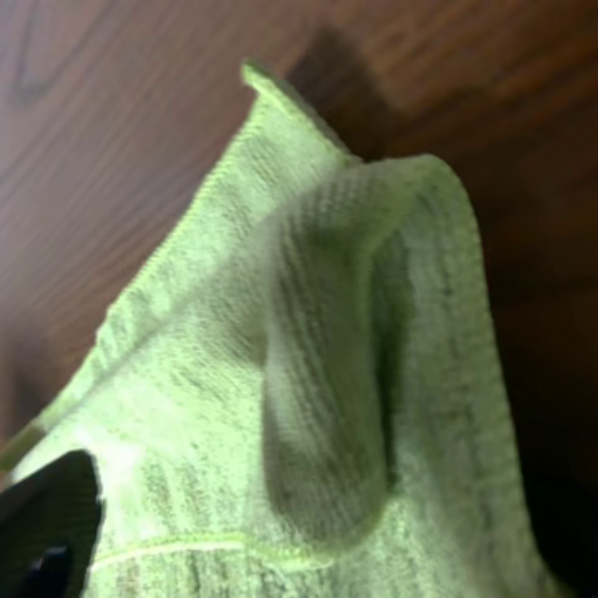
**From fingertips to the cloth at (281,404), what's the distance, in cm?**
2.2 centimetres

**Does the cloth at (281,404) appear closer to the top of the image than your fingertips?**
yes

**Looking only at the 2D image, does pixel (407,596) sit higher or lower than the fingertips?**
lower

